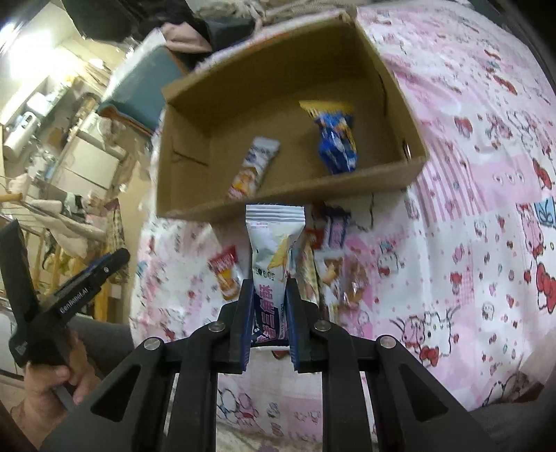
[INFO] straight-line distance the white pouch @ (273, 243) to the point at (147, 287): 13.1 in
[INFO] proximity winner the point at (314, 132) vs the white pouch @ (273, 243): the white pouch @ (273, 243)
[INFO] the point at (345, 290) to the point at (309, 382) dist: 4.0 in
